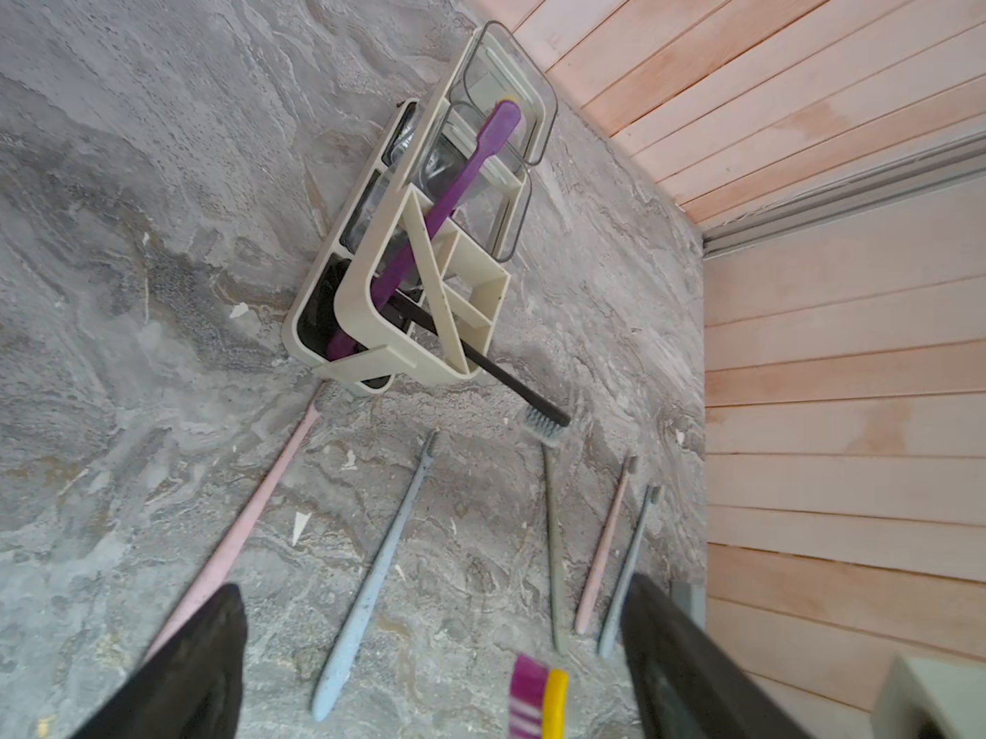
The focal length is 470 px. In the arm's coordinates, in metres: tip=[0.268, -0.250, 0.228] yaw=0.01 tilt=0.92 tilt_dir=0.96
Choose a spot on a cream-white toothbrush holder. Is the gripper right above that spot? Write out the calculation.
Cream-white toothbrush holder: pixel (357, 301)
Going straight down, the gripper lands at: (200, 507)
Offset right in the picture: about 0.036 m
Offset up in the picture: about 0.092 m
Picture right, in the arm's axes = (cos(yaw), sin(yaw)) = (cos(0.01), sin(0.01)) = (1.000, 0.010)
Picture up, in the arm's axes = (-sin(yaw), cos(yaw)) = (-0.010, 1.000)
Move = offset right * picture right + offset up * picture up = 0.036 * (1.000, 0.010) + 0.092 * (-0.010, 1.000) = (0.035, 0.092) m
New position = tip + move = (0.268, -0.250) + (0.035, 0.092) = (0.303, -0.158) m
Length of the move = sqrt(0.035^2 + 0.092^2) = 0.098 m
Lined up (within 0.02 m)? 0.098 >= 0.02, so no
